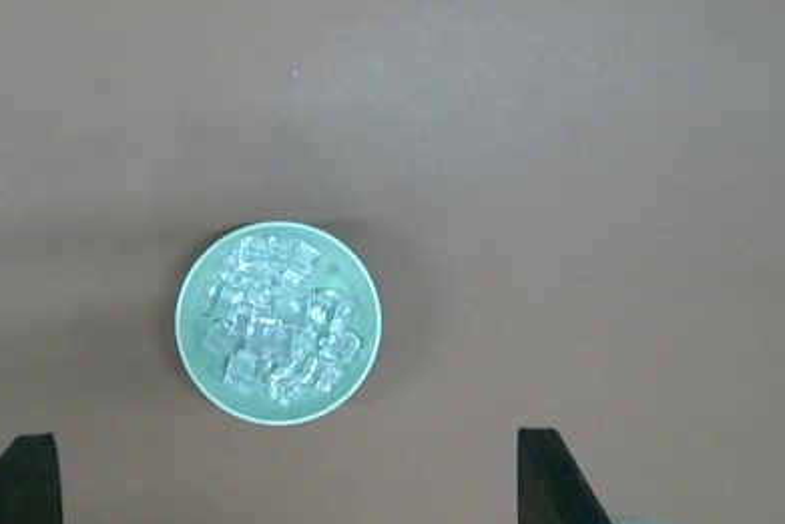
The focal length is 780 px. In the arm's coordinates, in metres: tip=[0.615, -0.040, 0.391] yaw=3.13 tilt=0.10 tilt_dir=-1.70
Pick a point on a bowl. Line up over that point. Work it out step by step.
Bowl: pixel (342, 270)
Where the gripper would land: (313, 242)
Error right in the image ≈ 0.019 m
Error up in the image ≈ -0.022 m
Image right, in the arm's axes = (cos(yaw), sin(yaw)) = (cos(3.13), sin(3.13)) = (-1.000, 0.012)
Image up, in the arm's axes = (-sin(yaw), cos(yaw)) = (-0.012, -1.000)
Move = error right × image right + error up × image up = 0.019 × (-1.000, 0.012) + (-0.022) × (-0.012, -1.000) = (-0.019, 0.022) m
Target = tip + move = (0.615, -0.040) + (-0.019, 0.022) = (0.596, -0.018) m
Length of the move = √((-0.019)² + 0.022²) = 0.029 m
Lined up to begin with (within 0.02 m)? 0.029 ≥ 0.02, so no
